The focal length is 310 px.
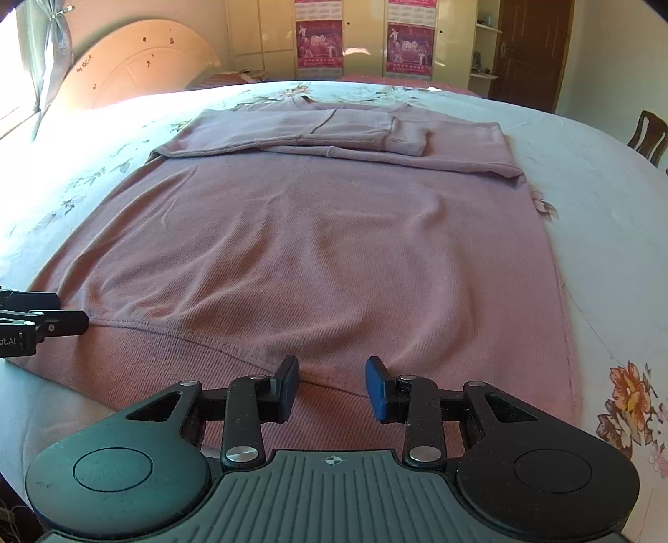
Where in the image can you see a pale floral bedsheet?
(606, 201)

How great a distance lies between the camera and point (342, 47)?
204.6 centimetres

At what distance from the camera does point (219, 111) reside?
48.3cm

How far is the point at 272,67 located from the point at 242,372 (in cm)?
291.1

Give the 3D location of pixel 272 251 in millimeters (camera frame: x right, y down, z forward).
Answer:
(-47, -28, 232)

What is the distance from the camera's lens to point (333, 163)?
0.326 meters

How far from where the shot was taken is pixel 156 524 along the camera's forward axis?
33 mm

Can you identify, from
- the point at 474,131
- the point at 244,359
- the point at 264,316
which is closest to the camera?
the point at 244,359

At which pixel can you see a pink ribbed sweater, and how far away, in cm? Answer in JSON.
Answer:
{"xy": [313, 251], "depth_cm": 23.1}

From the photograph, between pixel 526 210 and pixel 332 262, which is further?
pixel 526 210

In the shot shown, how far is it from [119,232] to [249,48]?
2.788 metres

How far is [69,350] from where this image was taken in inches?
6.64

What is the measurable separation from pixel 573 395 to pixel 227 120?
58.3 centimetres

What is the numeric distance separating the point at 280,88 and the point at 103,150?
41.6 cm

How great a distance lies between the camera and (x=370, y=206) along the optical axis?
269mm

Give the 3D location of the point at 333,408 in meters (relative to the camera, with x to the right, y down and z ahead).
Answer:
(0.000, 0.061, 0.152)

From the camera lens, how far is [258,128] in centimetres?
39.1

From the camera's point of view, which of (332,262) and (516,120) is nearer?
(332,262)

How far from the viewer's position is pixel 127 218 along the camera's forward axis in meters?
0.273

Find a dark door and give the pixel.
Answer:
[526, 50]
